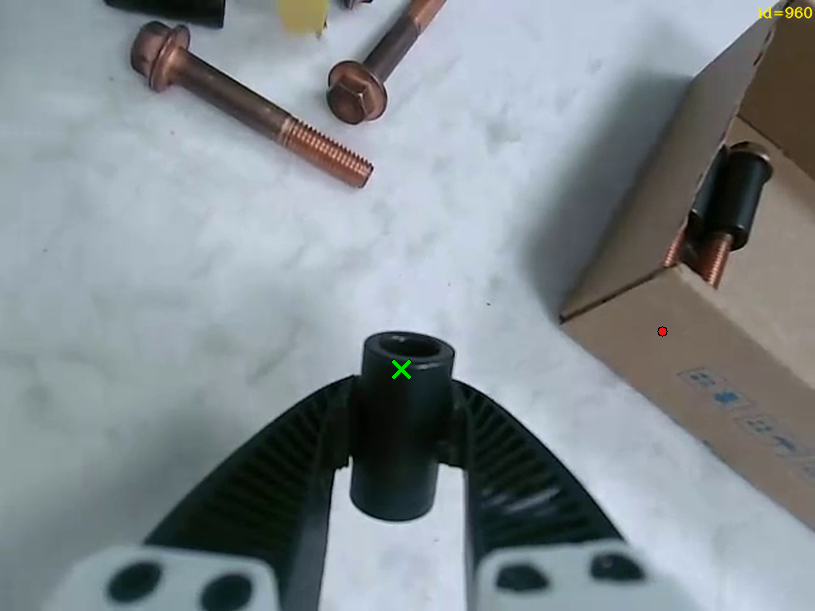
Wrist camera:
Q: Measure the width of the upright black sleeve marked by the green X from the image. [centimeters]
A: 2.1
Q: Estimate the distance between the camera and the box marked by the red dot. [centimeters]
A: 15.7
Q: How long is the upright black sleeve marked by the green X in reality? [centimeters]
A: 4.0
